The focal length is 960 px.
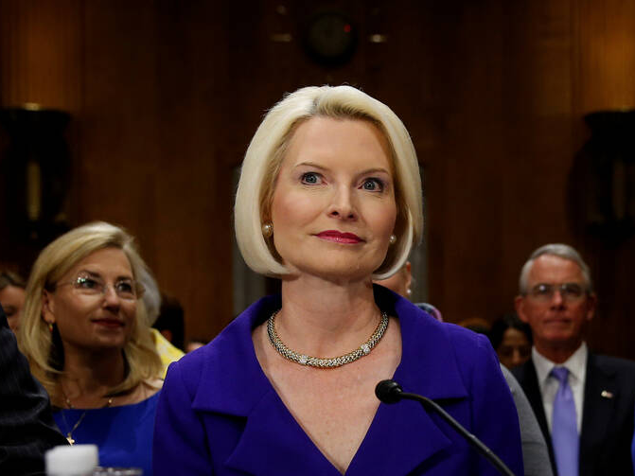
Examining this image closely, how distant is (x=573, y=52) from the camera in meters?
9.31

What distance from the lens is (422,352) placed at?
208 cm

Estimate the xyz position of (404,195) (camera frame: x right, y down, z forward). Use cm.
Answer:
(19, -10, 214)

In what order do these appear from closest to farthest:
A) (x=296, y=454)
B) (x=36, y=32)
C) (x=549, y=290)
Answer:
(x=296, y=454), (x=549, y=290), (x=36, y=32)

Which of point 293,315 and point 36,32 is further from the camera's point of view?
point 36,32

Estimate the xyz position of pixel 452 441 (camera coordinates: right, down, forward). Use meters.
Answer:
(0.28, 0.42, 1.97)

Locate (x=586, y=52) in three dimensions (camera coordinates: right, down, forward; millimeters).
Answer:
(2604, -1797, 9305)

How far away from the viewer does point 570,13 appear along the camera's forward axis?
9320 millimetres

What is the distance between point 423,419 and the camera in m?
1.97

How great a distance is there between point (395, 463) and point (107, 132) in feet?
24.9

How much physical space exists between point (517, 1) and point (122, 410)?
6941 millimetres

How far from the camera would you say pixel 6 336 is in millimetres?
1915

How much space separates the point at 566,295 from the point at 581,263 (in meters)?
0.22

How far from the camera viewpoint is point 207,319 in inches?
360

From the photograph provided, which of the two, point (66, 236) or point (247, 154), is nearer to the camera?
point (247, 154)

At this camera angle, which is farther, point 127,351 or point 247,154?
point 127,351

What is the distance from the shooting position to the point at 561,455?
4539 millimetres

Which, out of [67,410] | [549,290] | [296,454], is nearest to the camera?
[296,454]

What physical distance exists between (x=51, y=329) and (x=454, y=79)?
6.26 m

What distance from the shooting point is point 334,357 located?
2.11m

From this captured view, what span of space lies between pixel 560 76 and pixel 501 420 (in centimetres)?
778

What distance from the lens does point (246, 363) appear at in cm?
209

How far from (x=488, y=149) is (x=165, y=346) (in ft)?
18.8
